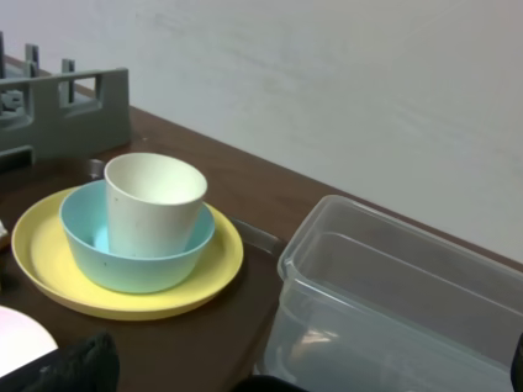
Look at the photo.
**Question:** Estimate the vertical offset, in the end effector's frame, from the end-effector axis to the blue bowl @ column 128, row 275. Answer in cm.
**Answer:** down 8.8

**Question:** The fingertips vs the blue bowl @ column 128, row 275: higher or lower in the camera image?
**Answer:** lower

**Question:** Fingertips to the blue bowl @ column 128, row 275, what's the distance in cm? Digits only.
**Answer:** 24.0

